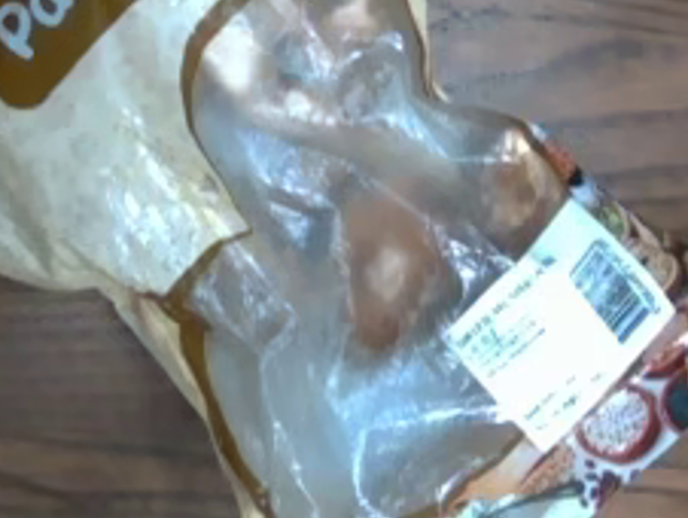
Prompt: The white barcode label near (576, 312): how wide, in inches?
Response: Roughly 1.8 in.

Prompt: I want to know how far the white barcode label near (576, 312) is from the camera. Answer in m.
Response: Roughly 0.232 m.

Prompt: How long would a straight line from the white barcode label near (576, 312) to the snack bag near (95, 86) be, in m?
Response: Roughly 0.120 m.

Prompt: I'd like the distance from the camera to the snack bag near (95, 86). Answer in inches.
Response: Roughly 7.8 in.

